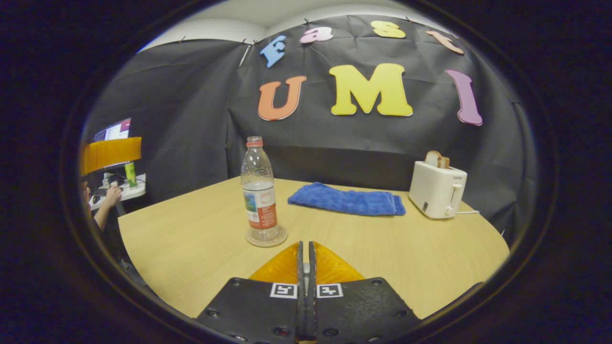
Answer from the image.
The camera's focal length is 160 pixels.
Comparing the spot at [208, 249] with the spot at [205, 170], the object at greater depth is the spot at [205, 170].
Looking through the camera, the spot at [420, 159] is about 52.0 centimeters away.
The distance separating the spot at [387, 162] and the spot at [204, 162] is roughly 111.9 centimeters.
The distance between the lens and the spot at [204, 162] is 94.8 centimeters.
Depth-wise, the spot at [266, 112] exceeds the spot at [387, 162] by 26.7 centimeters.
